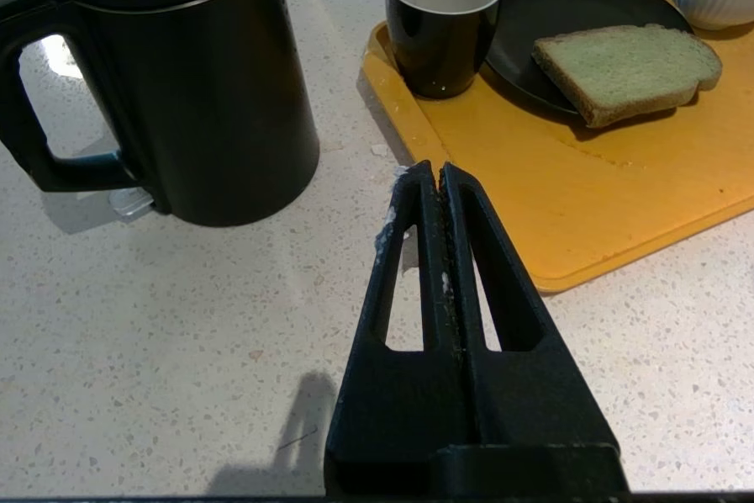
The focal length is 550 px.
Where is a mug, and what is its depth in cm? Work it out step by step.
Location: (443, 15)
Edge pixels: (386, 7), (493, 35)
Apparent size = √((493 - 386)² + (35 - 7)²) = 111 px
Real size ≈ 8.4 cm
Distance from the camera = focal length · real size / apparent size = 550 · 8.4 / 111 = 41.6 cm
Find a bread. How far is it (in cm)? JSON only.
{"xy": [624, 71], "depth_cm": 45.0}
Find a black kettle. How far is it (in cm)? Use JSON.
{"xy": [184, 66], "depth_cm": 28.6}
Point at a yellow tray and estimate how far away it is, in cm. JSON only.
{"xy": [653, 192], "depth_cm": 42.2}
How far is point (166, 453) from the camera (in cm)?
31.2
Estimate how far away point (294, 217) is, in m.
0.406
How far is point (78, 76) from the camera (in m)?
0.487
